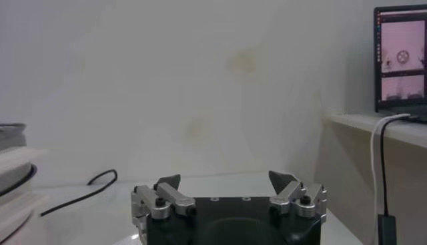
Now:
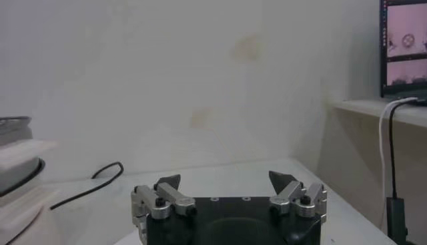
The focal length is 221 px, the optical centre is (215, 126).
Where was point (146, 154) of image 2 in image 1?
[142, 161]
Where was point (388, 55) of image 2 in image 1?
[383, 71]
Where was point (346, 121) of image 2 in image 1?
[342, 135]
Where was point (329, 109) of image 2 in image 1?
[324, 123]
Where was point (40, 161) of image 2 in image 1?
[32, 166]
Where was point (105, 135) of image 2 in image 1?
[103, 142]
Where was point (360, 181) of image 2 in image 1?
[357, 196]
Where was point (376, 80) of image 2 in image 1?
[372, 95]
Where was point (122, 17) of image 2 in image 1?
[123, 29]
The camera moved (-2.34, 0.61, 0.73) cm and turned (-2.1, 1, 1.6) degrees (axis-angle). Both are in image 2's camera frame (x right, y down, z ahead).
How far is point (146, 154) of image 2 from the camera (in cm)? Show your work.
In image 1: (142, 161)
Lens distortion: small
With the camera's turn undone = (142, 161) rotated by (2.1, -1, -1.6) degrees = (139, 155)
Shift in x = 139 - 146 = -7 px, too small to triangulate
Estimated depth: about 62.4 cm
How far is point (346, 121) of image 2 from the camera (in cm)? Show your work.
In image 1: (342, 135)
Lens distortion: small
With the camera's turn undone = (342, 135) rotated by (2.1, -1, -1.6) degrees = (337, 123)
Shift in x = 337 - 346 = -9 px, too small to triangulate
Estimated depth: about 65.4 cm
